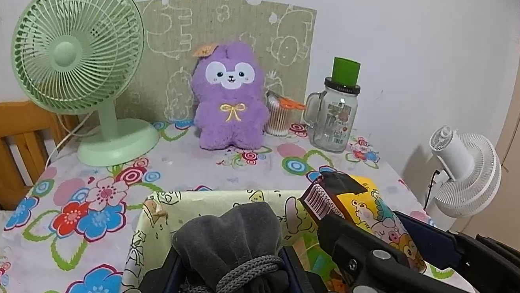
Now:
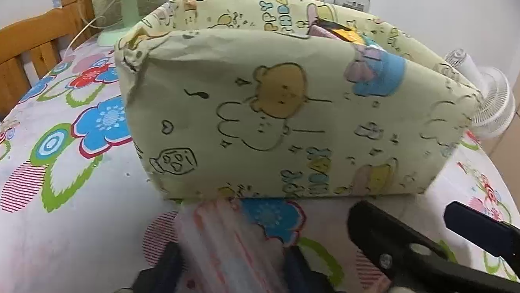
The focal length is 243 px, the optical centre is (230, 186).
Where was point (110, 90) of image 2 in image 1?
[93, 255]
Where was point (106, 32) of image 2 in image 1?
[86, 145]
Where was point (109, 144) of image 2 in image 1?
out of view
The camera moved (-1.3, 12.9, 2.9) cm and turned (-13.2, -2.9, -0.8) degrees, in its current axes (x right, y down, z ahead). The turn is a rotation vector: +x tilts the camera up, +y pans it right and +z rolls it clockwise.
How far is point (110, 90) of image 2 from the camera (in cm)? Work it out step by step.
Match in image 1: (93, 255)
Lens distortion: too large to triangulate
Estimated depth ≈ 23.7 cm
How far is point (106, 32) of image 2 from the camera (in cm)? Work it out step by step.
Match in image 1: (86, 145)
Lens distortion: too large to triangulate
Estimated depth ≈ 36.3 cm
